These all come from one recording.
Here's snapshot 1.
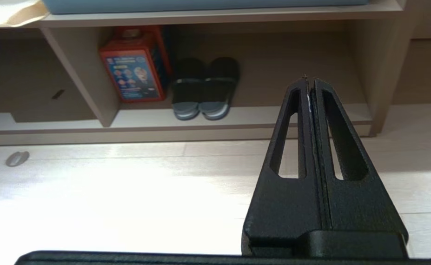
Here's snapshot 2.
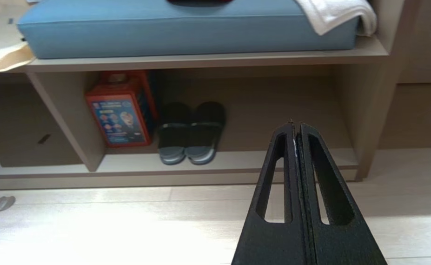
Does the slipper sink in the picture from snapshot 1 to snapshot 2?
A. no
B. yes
B
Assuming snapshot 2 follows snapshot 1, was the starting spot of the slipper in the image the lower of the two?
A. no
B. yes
A
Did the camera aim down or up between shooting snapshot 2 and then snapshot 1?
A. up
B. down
B
